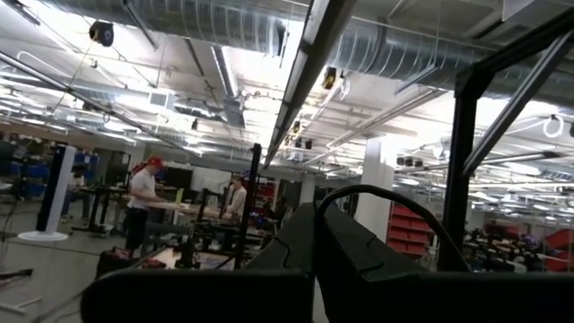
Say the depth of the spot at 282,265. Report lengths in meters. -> 0.06 m
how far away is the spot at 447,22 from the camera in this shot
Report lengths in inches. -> 96 in
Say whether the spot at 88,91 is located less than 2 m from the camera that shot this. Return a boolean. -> false
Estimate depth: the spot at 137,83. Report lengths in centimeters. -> 496 cm
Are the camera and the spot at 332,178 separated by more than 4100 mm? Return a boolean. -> true
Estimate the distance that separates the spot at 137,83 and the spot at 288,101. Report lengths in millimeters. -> 3355 mm
